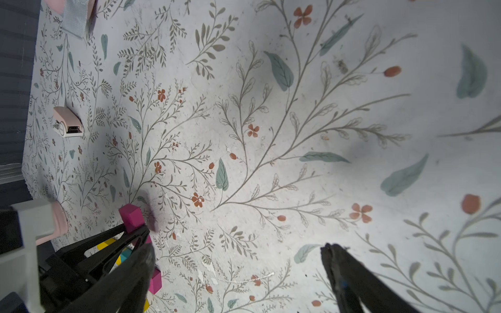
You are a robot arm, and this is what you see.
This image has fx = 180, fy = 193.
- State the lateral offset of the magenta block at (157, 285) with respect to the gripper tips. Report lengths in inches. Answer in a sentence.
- The side offset from the fingertips to the magenta block at (157, 285) works out to 5.5in to the left.
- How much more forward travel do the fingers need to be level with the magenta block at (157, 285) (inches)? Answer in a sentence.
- The forward offset of the magenta block at (157, 285) from the gripper's fingertips along the gripper's pointing direction is 4.0in.
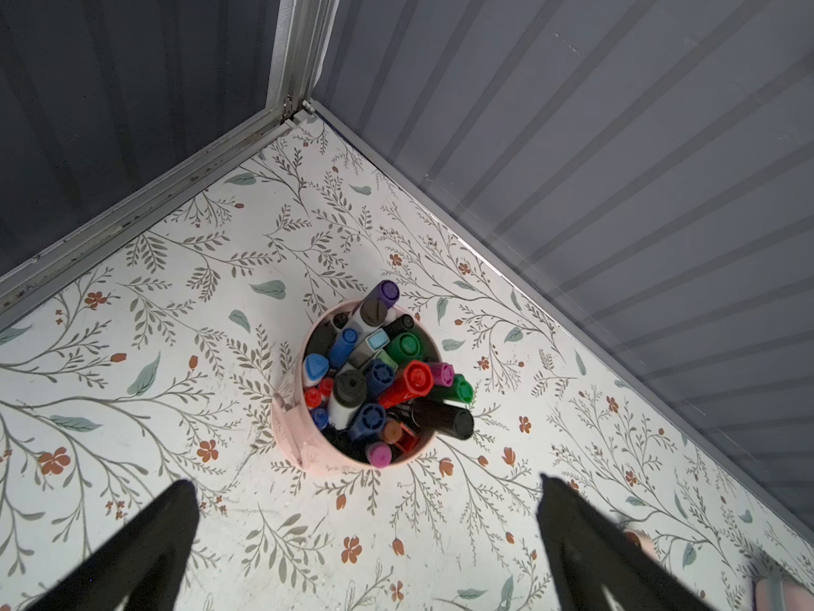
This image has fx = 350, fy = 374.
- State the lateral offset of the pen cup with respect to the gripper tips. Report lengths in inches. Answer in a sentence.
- The side offset from the fingertips to the pen cup works out to 0.9in to the left.
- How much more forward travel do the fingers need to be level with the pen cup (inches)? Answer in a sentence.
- The forward offset of the pen cup from the gripper's fingertips along the gripper's pointing direction is 2.9in.
